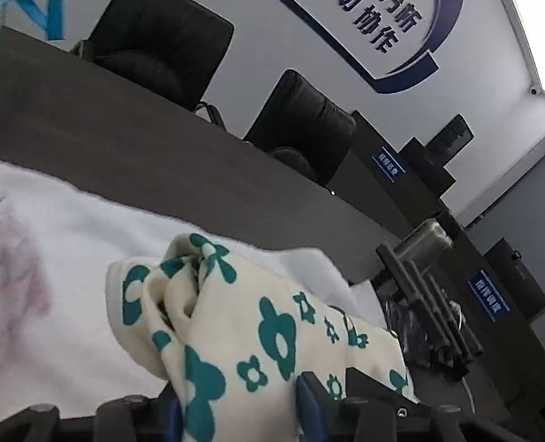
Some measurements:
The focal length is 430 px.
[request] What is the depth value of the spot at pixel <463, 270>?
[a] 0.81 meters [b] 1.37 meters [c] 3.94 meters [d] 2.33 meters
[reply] d
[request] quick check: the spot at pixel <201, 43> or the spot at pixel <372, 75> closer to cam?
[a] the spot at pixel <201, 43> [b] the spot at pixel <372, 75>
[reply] a
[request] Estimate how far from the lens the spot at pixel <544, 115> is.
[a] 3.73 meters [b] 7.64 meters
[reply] a
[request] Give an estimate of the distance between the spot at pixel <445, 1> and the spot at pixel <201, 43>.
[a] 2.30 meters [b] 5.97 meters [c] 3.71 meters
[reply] a
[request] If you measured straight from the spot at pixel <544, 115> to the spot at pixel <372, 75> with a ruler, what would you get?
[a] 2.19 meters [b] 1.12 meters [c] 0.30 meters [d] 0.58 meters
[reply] a
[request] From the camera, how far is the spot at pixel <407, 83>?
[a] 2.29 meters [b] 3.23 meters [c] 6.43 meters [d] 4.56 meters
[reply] b
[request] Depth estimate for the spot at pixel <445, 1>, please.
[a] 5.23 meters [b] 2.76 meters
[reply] b
